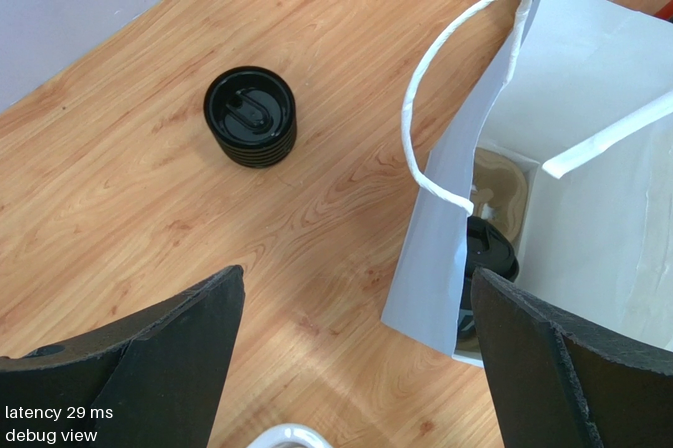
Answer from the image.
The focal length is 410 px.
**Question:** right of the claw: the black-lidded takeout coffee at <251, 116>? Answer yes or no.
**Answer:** no

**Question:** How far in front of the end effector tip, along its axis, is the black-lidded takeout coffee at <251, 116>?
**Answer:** ~27.5 centimetres

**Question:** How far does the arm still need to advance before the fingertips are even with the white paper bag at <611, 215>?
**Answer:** ~11.9 centimetres

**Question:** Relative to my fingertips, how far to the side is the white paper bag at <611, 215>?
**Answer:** right 18.7 centimetres

